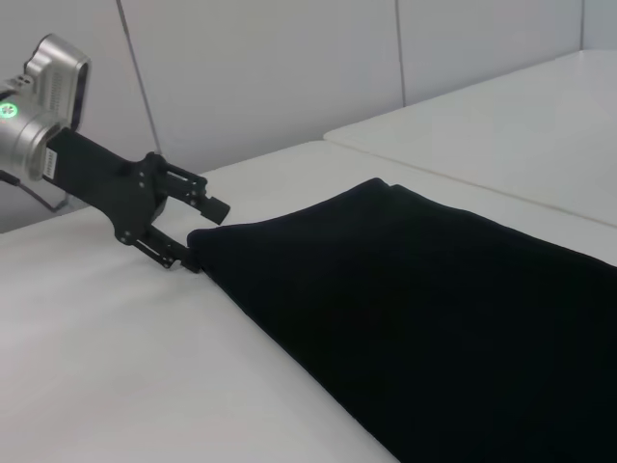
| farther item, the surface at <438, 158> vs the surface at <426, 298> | The surface at <438, 158> |
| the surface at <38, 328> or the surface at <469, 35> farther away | The surface at <469, 35> |
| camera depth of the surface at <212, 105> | 825 millimetres |
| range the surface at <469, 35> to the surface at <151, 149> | 554 millimetres |
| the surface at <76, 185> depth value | 487 millimetres |
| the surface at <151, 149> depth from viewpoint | 811 millimetres |
